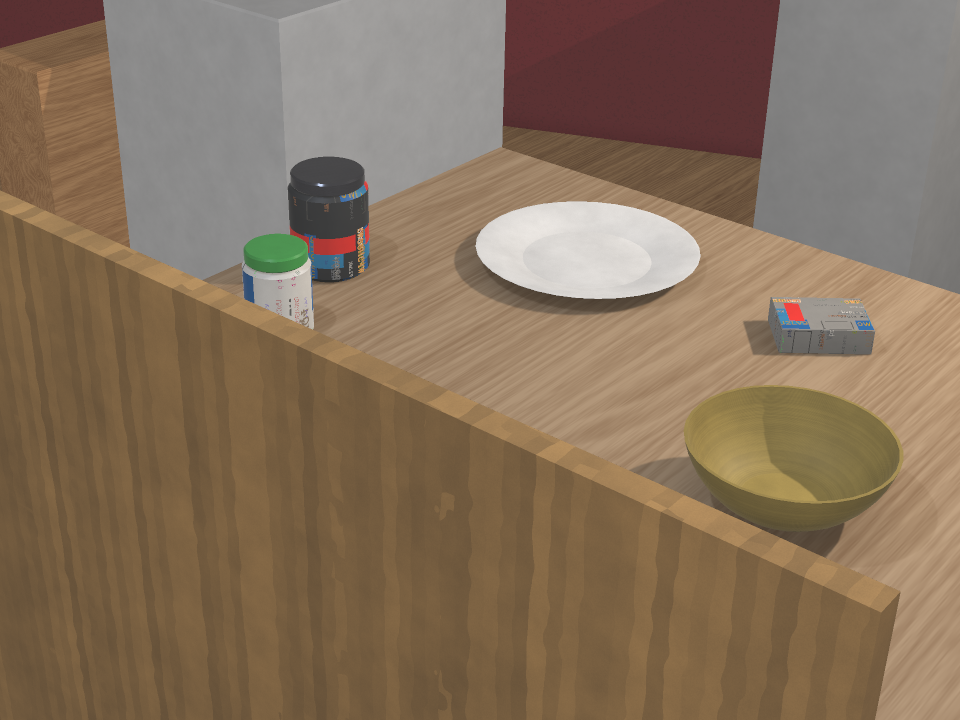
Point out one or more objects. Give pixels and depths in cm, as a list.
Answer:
- jar (331, 216): 159.4 cm

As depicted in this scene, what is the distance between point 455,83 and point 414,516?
1.937m

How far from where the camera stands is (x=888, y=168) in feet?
8.808

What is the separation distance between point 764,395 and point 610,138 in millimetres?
2838

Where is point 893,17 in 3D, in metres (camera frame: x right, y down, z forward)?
(0.713, -0.591, 2.570)

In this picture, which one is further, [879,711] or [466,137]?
[466,137]

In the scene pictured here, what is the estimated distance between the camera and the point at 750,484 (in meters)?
1.307

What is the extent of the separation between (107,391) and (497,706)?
0.362 metres

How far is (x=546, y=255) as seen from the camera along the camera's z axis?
5.574 feet

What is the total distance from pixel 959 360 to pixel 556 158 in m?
2.538

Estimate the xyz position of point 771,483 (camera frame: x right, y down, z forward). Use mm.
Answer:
(256, 109, 1309)

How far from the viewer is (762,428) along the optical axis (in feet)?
4.396

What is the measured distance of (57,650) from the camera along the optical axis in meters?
1.257

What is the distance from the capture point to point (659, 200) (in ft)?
6.068

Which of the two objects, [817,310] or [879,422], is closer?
[879,422]

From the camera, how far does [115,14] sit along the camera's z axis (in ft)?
8.459

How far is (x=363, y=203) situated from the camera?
5.295ft
